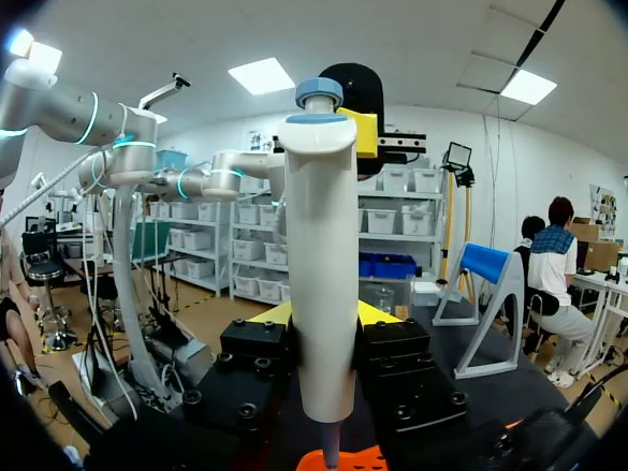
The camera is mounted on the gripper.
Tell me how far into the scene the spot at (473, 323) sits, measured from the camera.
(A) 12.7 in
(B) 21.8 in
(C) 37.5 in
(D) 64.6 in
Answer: B
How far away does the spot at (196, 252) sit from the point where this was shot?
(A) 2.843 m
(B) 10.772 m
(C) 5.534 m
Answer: A
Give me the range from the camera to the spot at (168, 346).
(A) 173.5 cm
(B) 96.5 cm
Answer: B
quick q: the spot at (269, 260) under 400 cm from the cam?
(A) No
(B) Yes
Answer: B
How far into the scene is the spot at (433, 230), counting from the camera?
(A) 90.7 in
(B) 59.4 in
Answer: A
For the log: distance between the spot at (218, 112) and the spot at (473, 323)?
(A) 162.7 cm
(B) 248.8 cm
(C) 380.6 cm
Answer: C
